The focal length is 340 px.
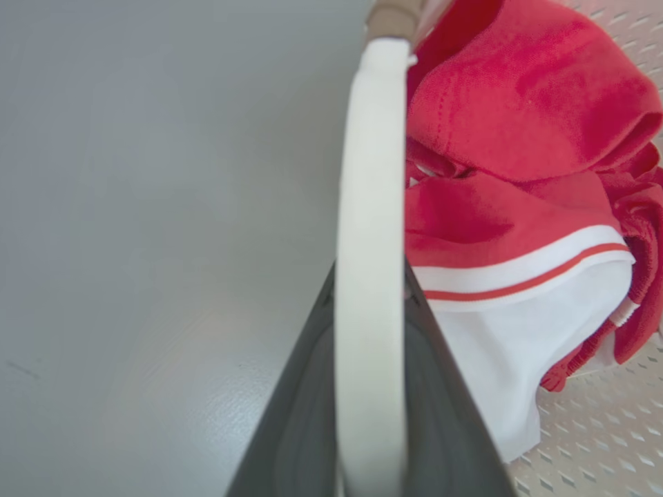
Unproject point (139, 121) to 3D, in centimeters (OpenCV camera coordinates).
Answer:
(-10.0, -6.6, 17.9)

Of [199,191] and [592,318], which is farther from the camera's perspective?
[199,191]

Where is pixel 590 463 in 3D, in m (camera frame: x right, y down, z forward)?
(0.118, 0.099, 0.143)

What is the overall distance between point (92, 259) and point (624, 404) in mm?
294

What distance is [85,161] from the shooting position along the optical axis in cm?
17.8

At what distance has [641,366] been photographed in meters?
0.192

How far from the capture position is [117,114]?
6.99 inches

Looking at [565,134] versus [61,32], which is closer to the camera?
[565,134]

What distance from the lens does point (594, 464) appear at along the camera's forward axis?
0.142 metres

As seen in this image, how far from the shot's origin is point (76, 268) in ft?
0.594

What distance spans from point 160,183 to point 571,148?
0.626 feet

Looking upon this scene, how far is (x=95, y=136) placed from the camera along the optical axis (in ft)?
0.581

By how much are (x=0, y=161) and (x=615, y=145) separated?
274 millimetres

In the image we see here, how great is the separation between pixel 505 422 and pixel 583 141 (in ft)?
0.348

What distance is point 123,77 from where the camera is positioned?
17.7 cm

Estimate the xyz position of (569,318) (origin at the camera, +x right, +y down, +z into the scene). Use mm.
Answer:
(83, 25, 111)

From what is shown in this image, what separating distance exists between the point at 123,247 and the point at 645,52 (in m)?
0.274

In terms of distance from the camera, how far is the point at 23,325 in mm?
182

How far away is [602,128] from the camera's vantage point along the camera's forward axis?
0.109 metres

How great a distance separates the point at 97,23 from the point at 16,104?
5.8cm

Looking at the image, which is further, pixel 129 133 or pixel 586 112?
pixel 129 133
